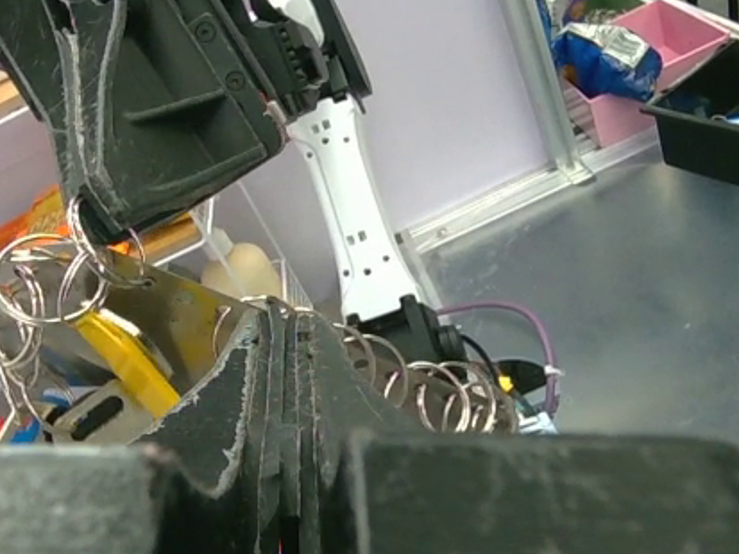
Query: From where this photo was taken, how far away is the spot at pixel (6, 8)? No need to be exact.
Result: Around 192 mm
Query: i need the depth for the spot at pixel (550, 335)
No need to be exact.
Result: Around 674 mm
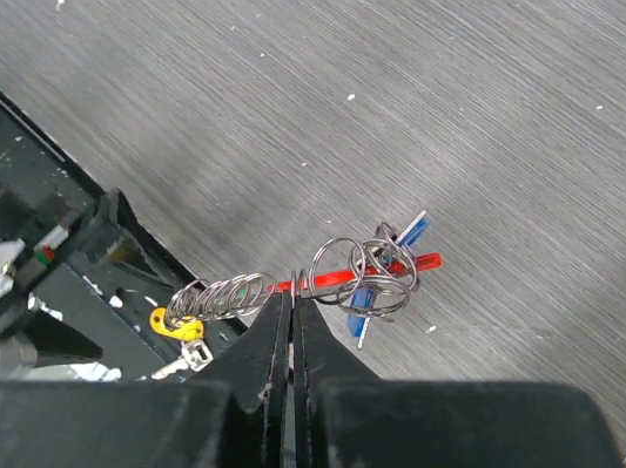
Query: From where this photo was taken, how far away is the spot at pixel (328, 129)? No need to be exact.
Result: Around 357 mm
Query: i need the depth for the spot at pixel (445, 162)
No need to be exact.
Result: Around 341 mm
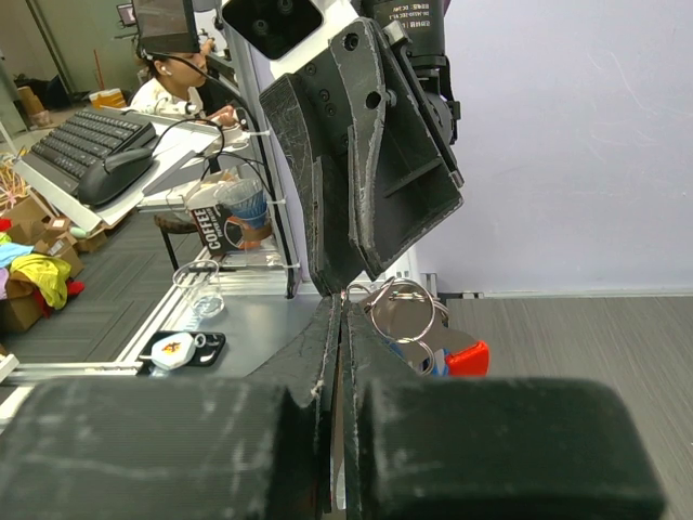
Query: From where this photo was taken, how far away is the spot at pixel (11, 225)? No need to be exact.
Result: Around 2593 mm
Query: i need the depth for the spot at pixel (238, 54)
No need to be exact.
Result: Around 661 mm
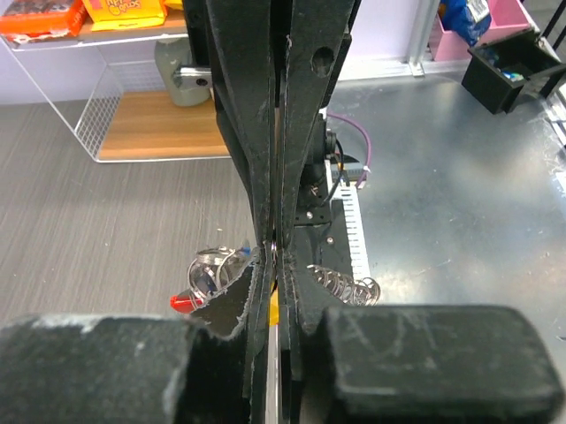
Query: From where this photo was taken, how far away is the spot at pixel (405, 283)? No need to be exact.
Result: Around 502 mm
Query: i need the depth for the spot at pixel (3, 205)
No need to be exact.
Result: Around 636 mm
